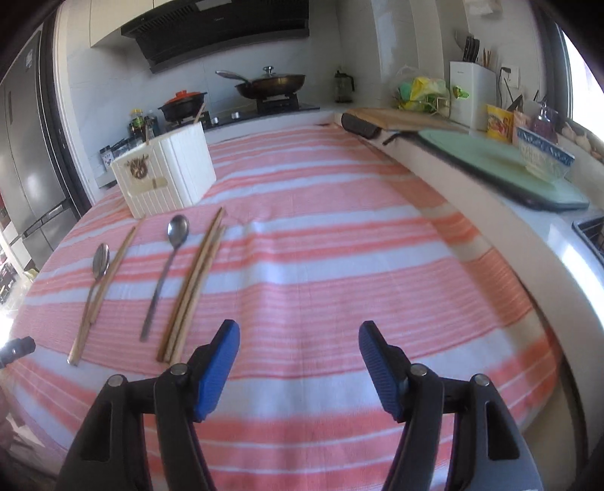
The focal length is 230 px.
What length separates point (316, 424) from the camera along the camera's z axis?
0.111m

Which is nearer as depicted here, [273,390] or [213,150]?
[273,390]

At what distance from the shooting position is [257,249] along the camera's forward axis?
0.781ft

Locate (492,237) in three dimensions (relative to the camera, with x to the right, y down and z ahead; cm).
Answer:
(20.6, -2.5, 18.1)

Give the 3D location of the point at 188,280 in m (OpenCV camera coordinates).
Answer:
(-0.112, 0.019, 0.217)

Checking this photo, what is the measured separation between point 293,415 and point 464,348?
0.127m

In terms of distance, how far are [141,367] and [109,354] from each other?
0.169ft

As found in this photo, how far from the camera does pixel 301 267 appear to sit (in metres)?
0.213

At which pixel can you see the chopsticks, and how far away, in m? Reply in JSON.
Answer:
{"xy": [196, 279], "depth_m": 0.216}

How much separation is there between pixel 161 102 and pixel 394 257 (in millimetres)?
1502

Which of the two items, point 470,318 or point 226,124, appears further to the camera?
point 226,124

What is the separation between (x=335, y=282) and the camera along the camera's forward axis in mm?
196

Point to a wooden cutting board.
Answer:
(399, 113)

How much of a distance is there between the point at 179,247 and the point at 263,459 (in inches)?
9.87

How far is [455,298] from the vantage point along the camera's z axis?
0.159m

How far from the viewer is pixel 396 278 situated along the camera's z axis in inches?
7.41

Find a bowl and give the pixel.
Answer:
(544, 155)

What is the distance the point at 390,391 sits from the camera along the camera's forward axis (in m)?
0.067

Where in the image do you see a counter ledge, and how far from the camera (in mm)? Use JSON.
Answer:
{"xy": [471, 196], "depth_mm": 203}

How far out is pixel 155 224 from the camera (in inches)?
12.79

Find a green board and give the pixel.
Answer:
(490, 159)
